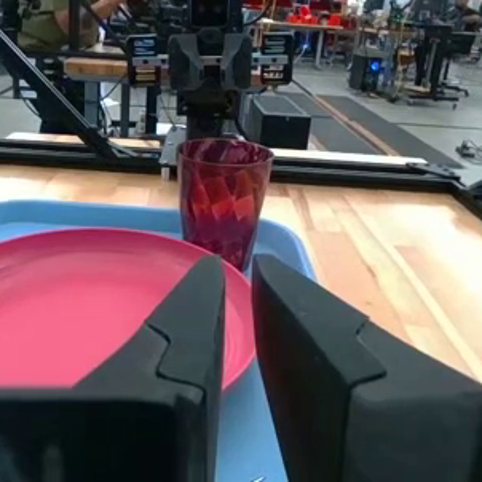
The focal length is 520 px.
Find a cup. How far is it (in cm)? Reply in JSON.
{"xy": [230, 181], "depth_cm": 43.8}
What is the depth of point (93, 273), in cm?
45.0
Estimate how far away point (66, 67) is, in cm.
187.4
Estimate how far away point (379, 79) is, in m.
5.18
